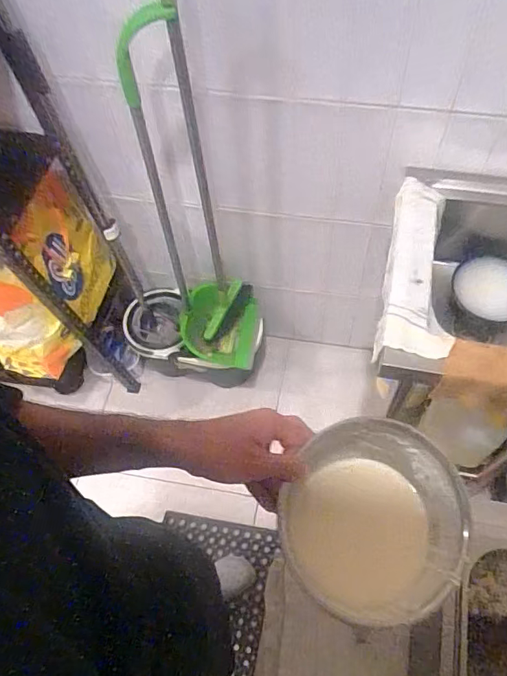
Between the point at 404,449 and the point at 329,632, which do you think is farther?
the point at 329,632

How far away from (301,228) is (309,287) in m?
0.24

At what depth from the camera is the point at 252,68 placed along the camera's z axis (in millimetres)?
1065

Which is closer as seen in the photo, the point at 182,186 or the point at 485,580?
the point at 485,580

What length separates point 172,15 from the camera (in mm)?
804

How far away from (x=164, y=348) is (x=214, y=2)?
886 mm

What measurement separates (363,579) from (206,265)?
1.16 m

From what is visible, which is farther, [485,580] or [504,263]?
[504,263]

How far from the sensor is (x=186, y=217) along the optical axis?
1.36 meters

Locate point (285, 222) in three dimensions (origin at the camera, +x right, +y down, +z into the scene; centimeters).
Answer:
(9.1, -30.4, 132.1)

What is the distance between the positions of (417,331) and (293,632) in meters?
0.55

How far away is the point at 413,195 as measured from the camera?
1062 mm

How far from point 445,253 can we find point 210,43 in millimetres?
687

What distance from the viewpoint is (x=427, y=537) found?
18.64 inches

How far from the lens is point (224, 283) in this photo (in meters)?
1.54

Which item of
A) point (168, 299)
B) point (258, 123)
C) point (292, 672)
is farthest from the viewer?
point (168, 299)

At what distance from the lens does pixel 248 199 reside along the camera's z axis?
4.244 feet

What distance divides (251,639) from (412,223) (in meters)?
0.89

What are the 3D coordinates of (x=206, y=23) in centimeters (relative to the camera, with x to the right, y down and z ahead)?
(-8.9, -61.4, 103.0)

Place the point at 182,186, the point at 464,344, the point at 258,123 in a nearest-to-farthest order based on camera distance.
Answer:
the point at 464,344 → the point at 258,123 → the point at 182,186

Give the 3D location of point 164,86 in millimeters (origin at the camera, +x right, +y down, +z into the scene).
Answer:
(-180, -510, 1060)

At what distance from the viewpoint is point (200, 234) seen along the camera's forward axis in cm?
140.6

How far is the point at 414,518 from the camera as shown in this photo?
0.49 m
